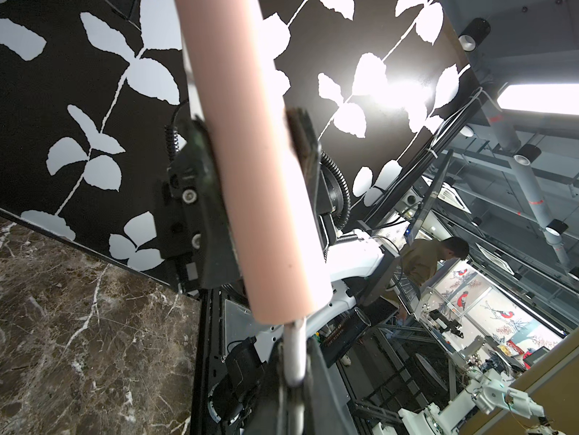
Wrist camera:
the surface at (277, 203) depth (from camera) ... 0.064m
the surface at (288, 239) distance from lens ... 0.064m
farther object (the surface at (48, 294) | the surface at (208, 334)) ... The surface at (208, 334)
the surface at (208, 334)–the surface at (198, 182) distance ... 0.631m
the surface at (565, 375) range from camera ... 1.672m
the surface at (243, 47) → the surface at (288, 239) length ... 0.049m
